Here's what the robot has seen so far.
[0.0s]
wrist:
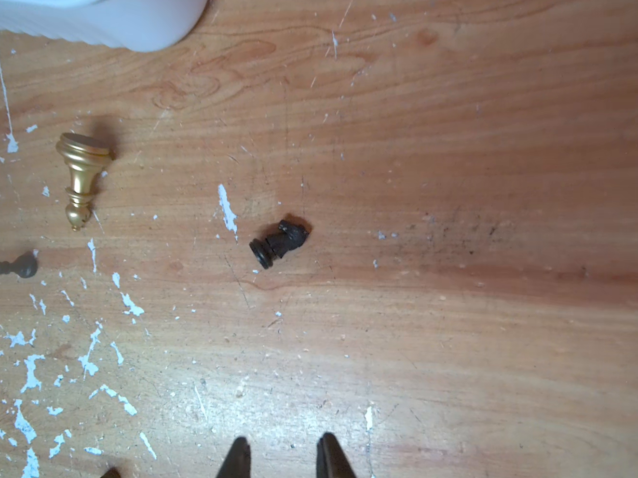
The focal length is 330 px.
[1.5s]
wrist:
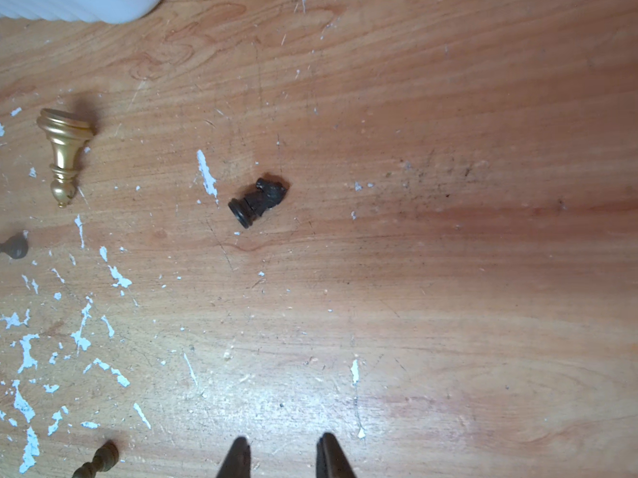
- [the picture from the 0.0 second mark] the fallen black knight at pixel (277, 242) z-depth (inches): 7
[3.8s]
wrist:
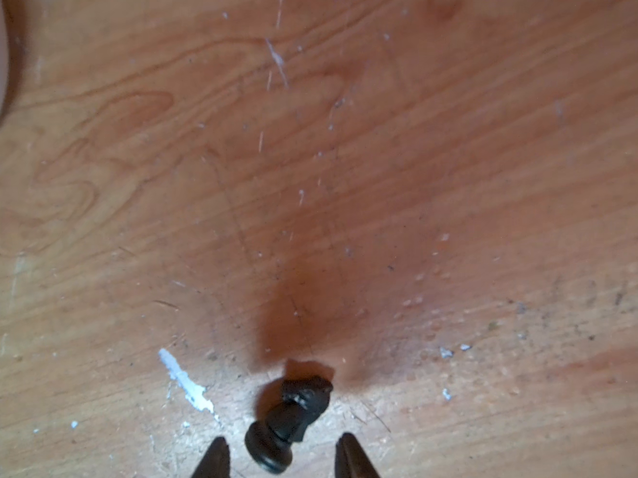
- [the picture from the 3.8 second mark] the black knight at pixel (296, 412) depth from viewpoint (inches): 4
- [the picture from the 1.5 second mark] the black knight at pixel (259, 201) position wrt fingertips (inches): 1 left, 1 up, 5 forward
